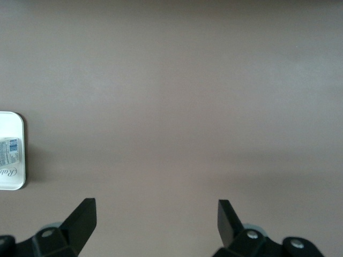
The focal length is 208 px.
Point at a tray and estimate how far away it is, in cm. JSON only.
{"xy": [13, 182], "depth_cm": 58.0}
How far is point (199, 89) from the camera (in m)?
0.55
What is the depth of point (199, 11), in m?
0.53
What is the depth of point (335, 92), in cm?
54.1
